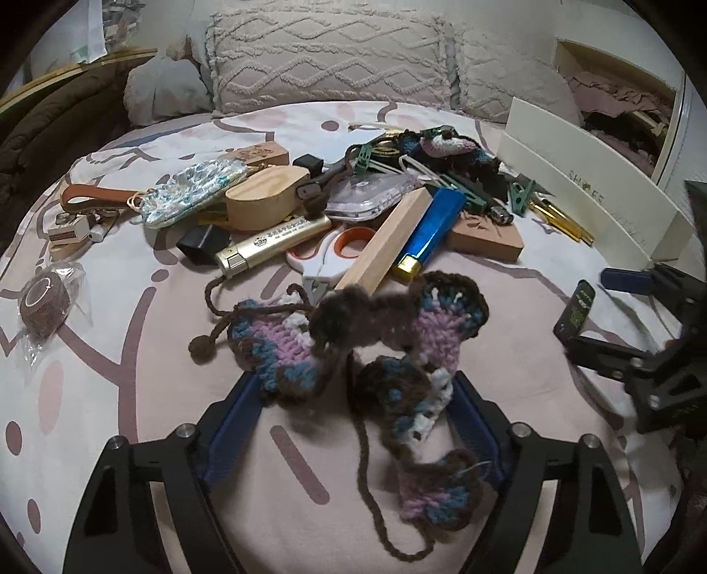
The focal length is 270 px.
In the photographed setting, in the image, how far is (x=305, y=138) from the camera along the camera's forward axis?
30.4 cm

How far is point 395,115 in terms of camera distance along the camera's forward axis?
0.342 m

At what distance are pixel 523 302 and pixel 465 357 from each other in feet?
0.214

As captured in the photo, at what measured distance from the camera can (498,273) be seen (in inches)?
6.48

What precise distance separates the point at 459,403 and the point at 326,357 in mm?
53

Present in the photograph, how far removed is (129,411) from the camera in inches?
3.42

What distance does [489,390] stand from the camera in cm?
11.2

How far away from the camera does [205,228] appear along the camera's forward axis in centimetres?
15.6

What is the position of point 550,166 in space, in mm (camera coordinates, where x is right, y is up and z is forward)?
(266, 182, 254)

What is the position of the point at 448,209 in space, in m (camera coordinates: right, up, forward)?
(0.067, 0.064, 0.171)

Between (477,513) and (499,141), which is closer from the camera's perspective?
(477,513)

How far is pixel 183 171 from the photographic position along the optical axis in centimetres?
20.3

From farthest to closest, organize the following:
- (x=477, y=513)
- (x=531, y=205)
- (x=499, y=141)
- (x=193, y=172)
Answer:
(x=499, y=141)
(x=531, y=205)
(x=193, y=172)
(x=477, y=513)

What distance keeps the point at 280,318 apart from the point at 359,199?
0.105m

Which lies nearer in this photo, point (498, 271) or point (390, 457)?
point (390, 457)

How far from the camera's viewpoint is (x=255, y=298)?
0.144 m

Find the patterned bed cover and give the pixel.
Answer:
(110, 361)

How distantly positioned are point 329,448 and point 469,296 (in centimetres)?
7.7
